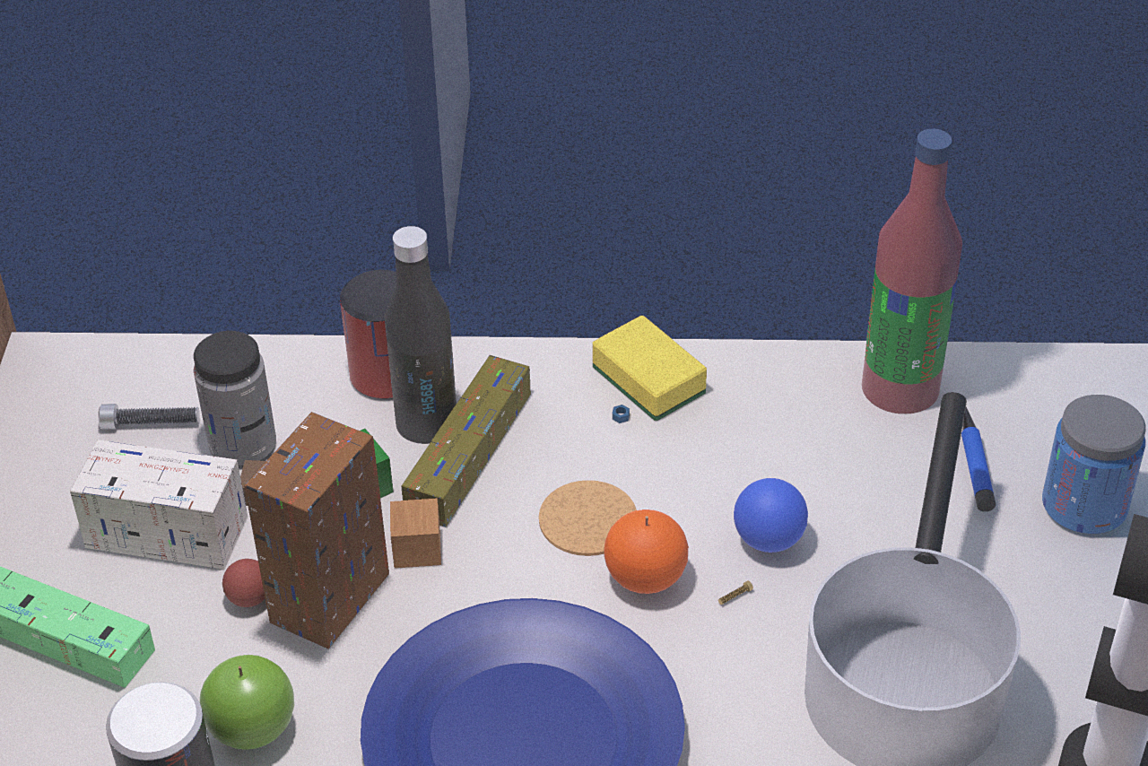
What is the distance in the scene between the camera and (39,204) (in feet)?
11.638

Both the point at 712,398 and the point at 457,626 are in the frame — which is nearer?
the point at 457,626

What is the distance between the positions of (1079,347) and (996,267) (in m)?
1.419

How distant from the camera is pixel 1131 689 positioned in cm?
149.2

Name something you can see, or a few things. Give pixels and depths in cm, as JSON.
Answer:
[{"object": "coaster", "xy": [582, 516], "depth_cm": 183.0}, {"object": "bottle", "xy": [418, 343], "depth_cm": 181.6}]

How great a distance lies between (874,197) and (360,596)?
198.7 centimetres

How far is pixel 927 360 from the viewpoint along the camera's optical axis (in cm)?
188.0

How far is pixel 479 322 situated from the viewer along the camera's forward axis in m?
3.302

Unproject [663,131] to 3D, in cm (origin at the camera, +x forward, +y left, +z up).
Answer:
(367.7, -16.5, 46.4)

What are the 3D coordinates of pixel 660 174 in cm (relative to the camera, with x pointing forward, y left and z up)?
(358.4, -15.6, 37.5)

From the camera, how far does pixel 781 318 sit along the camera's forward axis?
3298 millimetres

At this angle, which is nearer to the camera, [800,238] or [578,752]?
[578,752]

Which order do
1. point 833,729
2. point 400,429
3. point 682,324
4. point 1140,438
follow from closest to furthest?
point 833,729, point 1140,438, point 400,429, point 682,324

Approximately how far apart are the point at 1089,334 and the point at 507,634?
180.9 cm

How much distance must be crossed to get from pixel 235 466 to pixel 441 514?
0.626 ft

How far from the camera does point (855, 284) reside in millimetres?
3358

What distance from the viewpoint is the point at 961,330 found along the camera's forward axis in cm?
327.1

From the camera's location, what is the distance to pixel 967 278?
336.5cm
